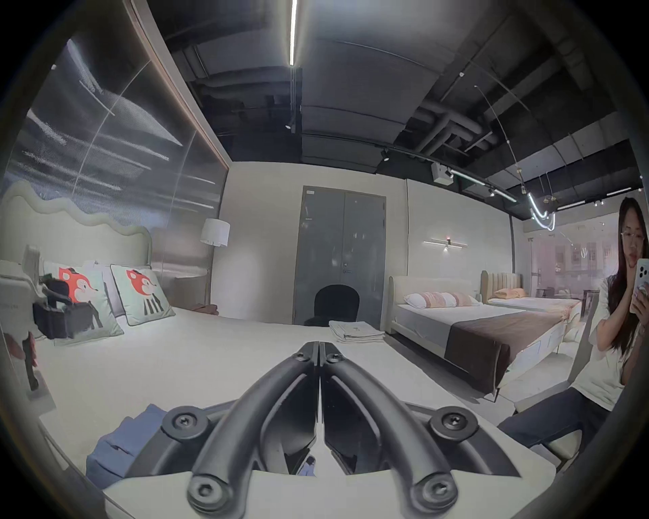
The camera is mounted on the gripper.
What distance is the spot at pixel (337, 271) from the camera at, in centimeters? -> 300.7 cm
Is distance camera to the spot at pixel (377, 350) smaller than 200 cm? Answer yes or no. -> yes
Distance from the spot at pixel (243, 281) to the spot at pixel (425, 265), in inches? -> 122.0 in
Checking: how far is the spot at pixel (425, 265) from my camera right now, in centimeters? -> 314.8 cm
